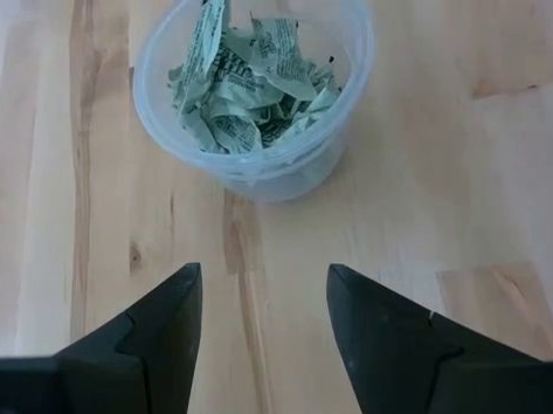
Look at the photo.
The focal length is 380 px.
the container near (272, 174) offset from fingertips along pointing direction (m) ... 0.06
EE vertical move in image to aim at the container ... up
